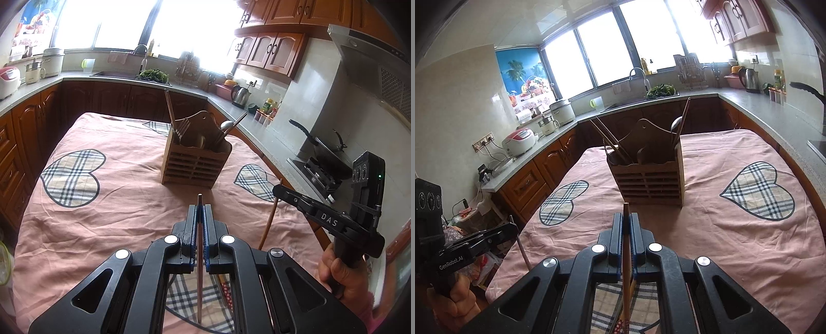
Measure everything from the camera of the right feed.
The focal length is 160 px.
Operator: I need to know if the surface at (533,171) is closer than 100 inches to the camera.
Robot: yes
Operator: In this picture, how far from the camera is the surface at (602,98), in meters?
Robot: 1.903 meters
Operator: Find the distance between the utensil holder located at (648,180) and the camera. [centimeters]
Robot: 32.1 centimeters
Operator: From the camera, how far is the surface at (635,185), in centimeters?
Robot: 34.3 centimeters
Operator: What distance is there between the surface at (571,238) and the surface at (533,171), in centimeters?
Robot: 95.8 centimeters
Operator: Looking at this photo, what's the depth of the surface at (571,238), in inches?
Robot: 13.4 inches
